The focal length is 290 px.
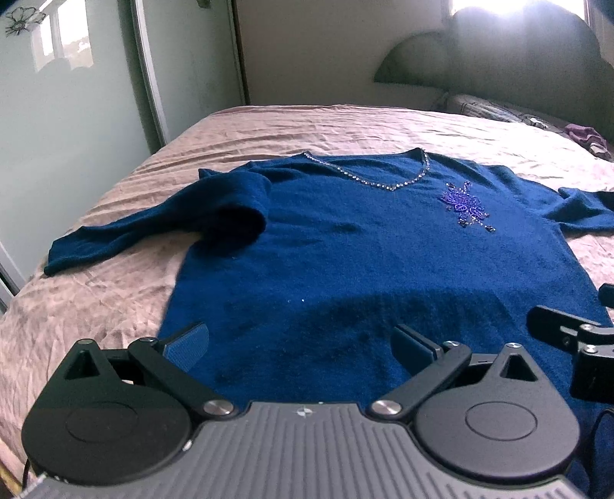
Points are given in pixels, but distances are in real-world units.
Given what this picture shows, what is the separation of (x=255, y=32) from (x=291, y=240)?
162.6 centimetres

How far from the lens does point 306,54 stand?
4.277 feet

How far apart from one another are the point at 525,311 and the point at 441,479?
0.724 ft

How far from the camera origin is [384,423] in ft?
0.18

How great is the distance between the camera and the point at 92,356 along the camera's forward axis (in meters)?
0.07

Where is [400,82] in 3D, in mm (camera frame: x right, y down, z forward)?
(538, -972, 1299)

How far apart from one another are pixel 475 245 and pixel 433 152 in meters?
0.24

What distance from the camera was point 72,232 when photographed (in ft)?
1.09

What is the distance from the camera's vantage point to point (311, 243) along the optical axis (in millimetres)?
273

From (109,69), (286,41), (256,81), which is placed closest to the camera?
(109,69)

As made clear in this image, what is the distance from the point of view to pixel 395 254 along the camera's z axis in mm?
252

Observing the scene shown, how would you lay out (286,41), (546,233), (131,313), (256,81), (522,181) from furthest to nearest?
(256,81), (286,41), (522,181), (546,233), (131,313)

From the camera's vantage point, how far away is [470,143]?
19.35 inches

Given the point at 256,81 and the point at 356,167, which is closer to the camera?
the point at 356,167

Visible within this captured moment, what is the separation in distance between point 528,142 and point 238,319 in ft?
2.57

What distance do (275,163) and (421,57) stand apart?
1.38m

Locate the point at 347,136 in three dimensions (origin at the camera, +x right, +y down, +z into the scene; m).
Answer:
(0.085, -0.238, 0.517)

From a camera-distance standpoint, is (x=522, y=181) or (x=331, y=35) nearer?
(x=522, y=181)

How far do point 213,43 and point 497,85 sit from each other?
61.80 inches

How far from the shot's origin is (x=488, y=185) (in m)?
0.35

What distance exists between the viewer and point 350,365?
17.4 centimetres

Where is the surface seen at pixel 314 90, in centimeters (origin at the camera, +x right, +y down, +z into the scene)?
(6.6, -97.0, 144.4)

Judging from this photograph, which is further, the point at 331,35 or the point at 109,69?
the point at 331,35
